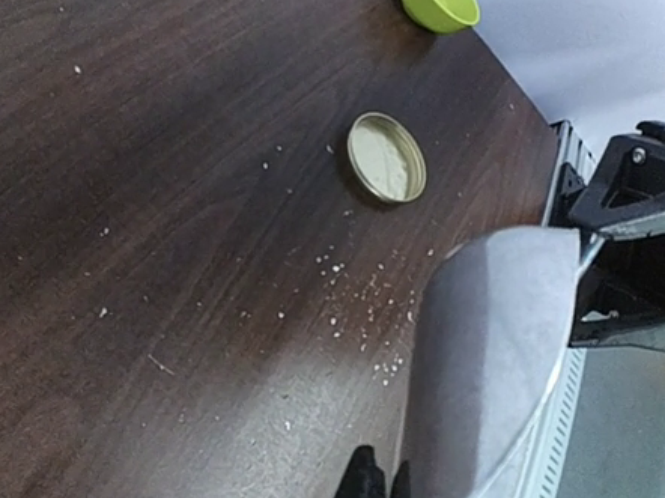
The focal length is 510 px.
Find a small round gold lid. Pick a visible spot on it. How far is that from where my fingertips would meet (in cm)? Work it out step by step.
Where the fingertips would meet: pixel (397, 469), depth: about 9.3 cm
Small round gold lid: pixel (387, 161), depth: about 45.3 cm
Ahead = object depth - fingertip depth = 45.3 - 9.3 = 36.0 cm
Right of the fingertips: about -0.5 cm
Down from the fingertips: about -9.3 cm
Total distance = sqrt(ahead^2 + right^2 + down^2) = sqrt(36.0^2 + (-0.5)^2 + (-9.3)^2) = 37.2 cm
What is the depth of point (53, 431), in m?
0.201
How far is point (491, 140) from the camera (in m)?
0.597
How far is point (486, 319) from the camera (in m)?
0.088
